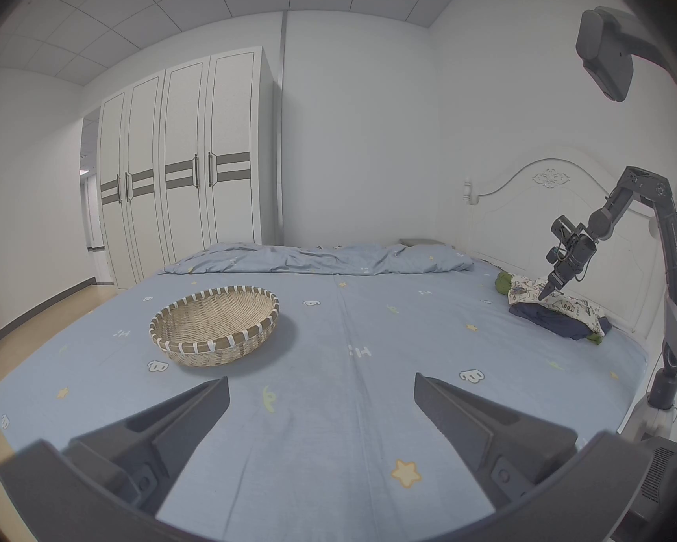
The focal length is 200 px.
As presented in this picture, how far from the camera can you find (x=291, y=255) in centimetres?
95.7

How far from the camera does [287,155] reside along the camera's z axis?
1646 mm

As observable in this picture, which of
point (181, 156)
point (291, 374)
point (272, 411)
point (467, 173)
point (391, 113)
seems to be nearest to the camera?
point (272, 411)

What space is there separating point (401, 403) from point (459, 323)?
1.093 feet

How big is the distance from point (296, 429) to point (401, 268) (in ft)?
2.676

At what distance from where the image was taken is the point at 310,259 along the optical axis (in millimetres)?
936

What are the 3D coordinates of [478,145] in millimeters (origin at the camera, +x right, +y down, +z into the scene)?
(1048, -929, 1214)

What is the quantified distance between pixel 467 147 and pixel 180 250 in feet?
7.787

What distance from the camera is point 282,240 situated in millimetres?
1855

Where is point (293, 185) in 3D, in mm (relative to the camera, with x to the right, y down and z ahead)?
(-399, -773, 1737)

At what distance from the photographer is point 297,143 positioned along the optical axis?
1.630m

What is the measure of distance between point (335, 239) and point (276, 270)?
1.121 meters

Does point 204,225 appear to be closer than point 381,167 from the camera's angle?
Yes

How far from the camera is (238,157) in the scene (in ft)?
3.829

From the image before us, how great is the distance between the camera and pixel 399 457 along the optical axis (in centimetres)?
19.4

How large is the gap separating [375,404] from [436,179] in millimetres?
2157

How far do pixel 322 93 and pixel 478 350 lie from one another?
2154 mm

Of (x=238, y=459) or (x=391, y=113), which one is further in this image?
(x=391, y=113)

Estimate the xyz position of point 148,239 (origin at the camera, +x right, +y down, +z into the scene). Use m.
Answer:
(-1.489, -0.268, 1.214)

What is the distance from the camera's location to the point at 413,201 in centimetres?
190.6

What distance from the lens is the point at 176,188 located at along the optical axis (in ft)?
3.762

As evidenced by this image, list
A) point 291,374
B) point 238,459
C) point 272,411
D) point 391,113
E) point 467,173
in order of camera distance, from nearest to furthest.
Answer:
point 238,459 → point 272,411 → point 291,374 → point 467,173 → point 391,113

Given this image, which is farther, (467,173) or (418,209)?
(418,209)
